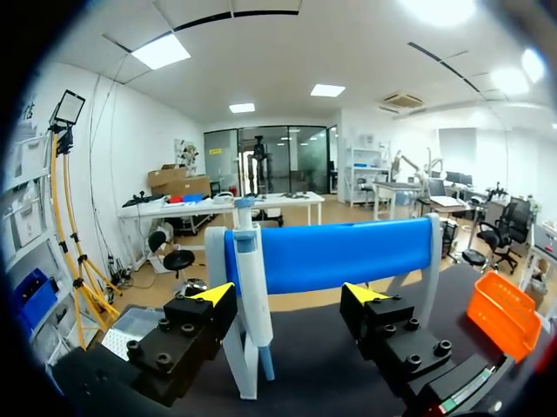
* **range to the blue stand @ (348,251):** 0.19 m.
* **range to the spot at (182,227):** 2.71 m.
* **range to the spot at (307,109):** 4.42 m.
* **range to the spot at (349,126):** 4.13 m.
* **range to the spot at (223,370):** 0.24 m.
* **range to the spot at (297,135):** 5.34 m.
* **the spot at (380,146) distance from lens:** 4.14 m.
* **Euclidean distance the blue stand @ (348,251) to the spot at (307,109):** 5.20 m.
